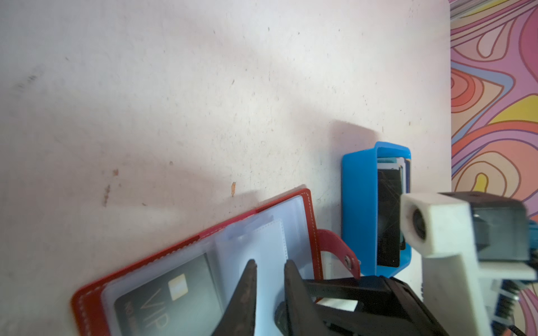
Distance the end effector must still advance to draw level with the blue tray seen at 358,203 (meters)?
To be level with the blue tray seen at 358,203, the gripper must still advance 0.089 meters.
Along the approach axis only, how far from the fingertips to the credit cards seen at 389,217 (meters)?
Along the gripper's pointing direction, the credit cards seen at 389,217 lies ahead of the fingertips by 0.086 meters.
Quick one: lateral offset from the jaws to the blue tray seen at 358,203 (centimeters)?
Lining my fingers up with the blue tray seen at 358,203 takes a sideways move of 8.9 centimeters right.
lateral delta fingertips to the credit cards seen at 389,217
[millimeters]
I need to move sideways to line up with the credit cards seen at 389,217, and the move is 122 millimeters right.
